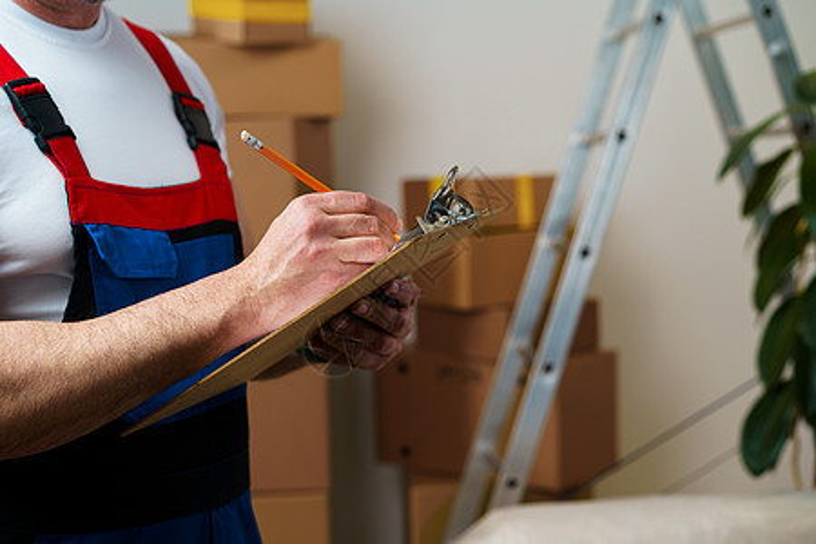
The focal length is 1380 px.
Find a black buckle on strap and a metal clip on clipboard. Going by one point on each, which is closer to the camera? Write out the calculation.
Black buckle on strap: at (193, 120), depth: about 121.9 cm
Metal clip on clipboard: at (443, 209), depth: about 95.1 cm
Comparison: 95.1 < 121.9
Answer: metal clip on clipboard
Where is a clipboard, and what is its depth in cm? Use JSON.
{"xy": [316, 318], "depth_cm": 96.2}
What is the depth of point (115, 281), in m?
1.087
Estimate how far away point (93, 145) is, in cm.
112.3
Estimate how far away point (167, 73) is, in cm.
124.9
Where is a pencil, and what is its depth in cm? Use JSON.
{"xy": [287, 165], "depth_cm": 101.0}
